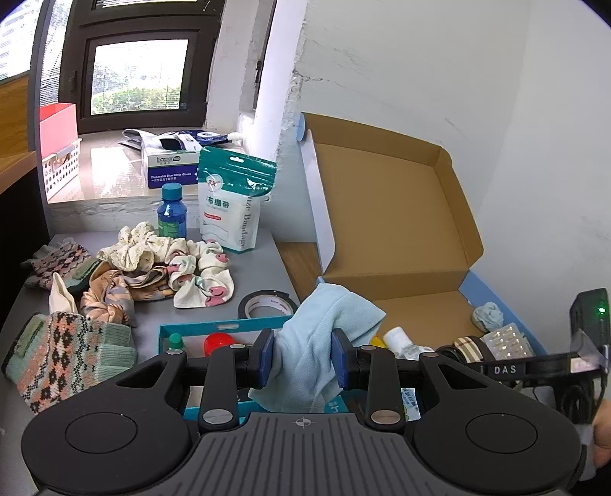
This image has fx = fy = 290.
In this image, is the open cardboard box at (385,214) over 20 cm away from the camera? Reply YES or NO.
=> YES
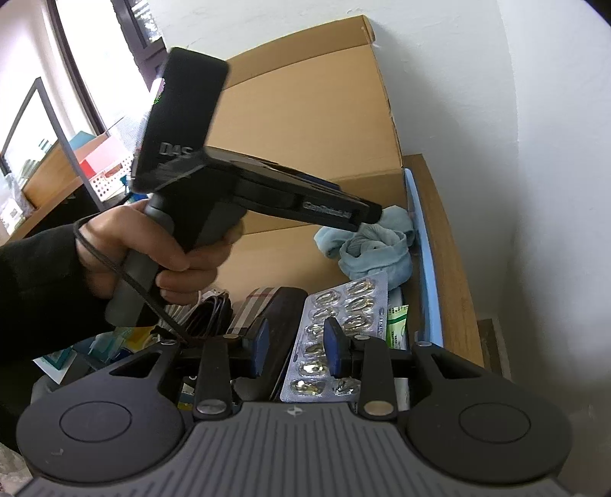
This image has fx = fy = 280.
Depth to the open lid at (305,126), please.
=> 33.4 cm
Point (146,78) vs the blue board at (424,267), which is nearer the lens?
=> the blue board at (424,267)
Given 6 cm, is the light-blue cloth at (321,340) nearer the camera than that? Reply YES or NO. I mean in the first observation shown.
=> NO
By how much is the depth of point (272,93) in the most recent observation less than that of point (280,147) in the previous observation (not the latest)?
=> 7.9 cm
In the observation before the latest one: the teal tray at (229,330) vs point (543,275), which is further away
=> point (543,275)
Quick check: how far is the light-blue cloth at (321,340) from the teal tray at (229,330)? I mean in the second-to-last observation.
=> 12.8 cm
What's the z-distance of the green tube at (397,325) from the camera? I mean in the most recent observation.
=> 14.4 cm
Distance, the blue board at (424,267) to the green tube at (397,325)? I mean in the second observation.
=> 4.2 cm
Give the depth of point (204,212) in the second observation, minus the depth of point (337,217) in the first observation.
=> -26.5 cm
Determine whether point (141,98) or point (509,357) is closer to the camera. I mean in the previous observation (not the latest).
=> point (509,357)
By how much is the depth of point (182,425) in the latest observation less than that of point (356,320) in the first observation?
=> 11.7 cm
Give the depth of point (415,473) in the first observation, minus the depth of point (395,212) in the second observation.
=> -18.7 cm
